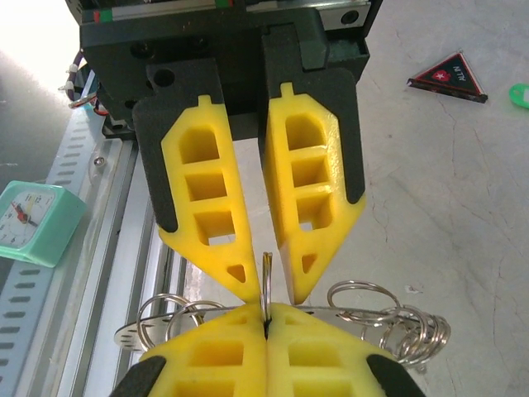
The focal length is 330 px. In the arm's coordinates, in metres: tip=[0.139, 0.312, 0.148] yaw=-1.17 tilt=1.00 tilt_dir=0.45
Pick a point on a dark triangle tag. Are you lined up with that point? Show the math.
Dark triangle tag: pixel (450, 78)
Going straight down, the gripper lands at: (281, 362)
Error right in the image: about 0.169 m
Error up in the image: about 0.237 m
Image right, in the arm's axes = (cos(yaw), sin(yaw)) = (cos(-1.17), sin(-1.17)) = (0.390, -0.921)
Image up, in the arm's axes = (-sin(yaw), cos(yaw)) = (0.921, 0.390)
Move = error right * image right + error up * image up = 0.169 * (0.390, -0.921) + 0.237 * (0.921, 0.390) = (0.284, -0.063) m
Goal = tip + move = (0.139, 0.312) + (0.284, -0.063) = (0.423, 0.249) m
Distance to move = sqrt(0.284^2 + (-0.063)^2) = 0.291 m
Lined up (within 0.02 m)? 0.291 >= 0.02, so no
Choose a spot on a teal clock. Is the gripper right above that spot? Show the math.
Teal clock: pixel (41, 215)
Going straight down, the gripper lands at: (281, 362)
Error right in the image: about -0.184 m
Error up in the image: about 0.104 m
Image right, in the arm's axes = (cos(yaw), sin(yaw)) = (cos(-1.17), sin(-1.17)) = (0.390, -0.921)
Image up, in the arm's axes = (-sin(yaw), cos(yaw)) = (0.921, 0.390)
Move = error right * image right + error up * image up = -0.184 * (0.390, -0.921) + 0.104 * (0.921, 0.390) = (0.024, 0.210) m
Goal = tip + move = (0.139, 0.312) + (0.024, 0.210) = (0.163, 0.522) m
Distance to move = sqrt(0.024^2 + 0.210^2) = 0.211 m
Lined up (within 0.02 m)? 0.211 >= 0.02, so no
